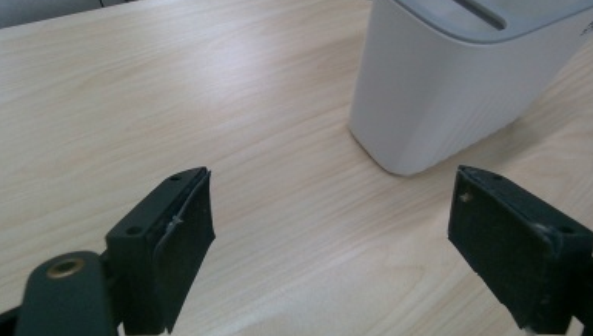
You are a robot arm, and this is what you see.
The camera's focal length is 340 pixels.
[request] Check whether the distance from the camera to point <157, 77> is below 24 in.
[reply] yes
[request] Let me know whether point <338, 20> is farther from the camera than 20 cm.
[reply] yes
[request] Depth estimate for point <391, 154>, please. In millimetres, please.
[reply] 219 mm
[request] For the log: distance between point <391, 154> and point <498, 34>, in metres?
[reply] 0.09 m
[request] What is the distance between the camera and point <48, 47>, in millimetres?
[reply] 294 mm
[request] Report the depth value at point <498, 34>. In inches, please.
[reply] 6 in
